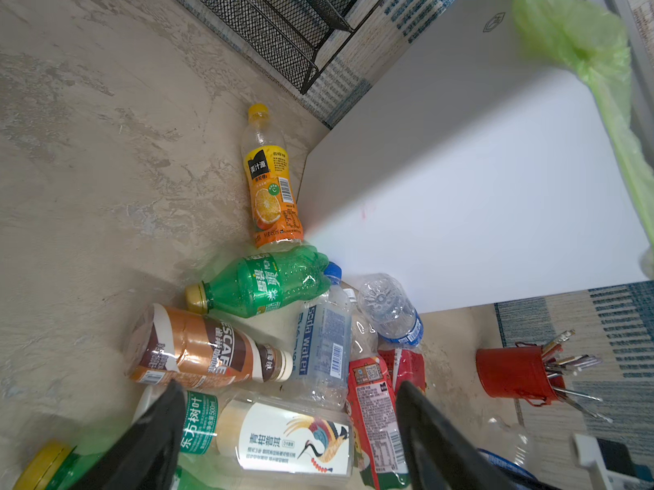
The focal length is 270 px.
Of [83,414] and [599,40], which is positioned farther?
[83,414]

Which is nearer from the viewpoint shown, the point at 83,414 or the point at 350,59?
the point at 83,414

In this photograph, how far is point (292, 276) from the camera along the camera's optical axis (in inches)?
11.64

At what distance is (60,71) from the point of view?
0.26m

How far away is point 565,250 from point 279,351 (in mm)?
299

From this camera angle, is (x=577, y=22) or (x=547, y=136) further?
(x=547, y=136)

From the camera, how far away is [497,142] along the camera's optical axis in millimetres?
212

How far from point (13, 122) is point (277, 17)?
38.0 centimetres

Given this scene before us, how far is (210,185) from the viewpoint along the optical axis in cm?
33.9

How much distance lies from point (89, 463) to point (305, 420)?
16.7cm

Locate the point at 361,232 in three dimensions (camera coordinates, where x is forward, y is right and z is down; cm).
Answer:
(32.5, 3.7, -1.4)

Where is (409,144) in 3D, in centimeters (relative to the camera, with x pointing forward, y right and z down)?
(26.3, 7.4, -8.7)

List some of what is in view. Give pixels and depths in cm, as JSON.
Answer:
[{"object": "white-label bottle", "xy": [283, 441], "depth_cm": 23.9}, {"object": "green bottle", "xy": [265, 281], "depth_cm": 27.6}, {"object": "brown coffee bottle", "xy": [202, 352], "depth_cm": 21.7}]

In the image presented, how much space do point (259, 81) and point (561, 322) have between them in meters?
0.88

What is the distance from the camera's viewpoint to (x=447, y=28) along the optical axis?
0.29 meters

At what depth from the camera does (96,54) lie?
0.29 m

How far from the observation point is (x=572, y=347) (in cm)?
73.4

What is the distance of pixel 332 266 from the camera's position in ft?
1.27
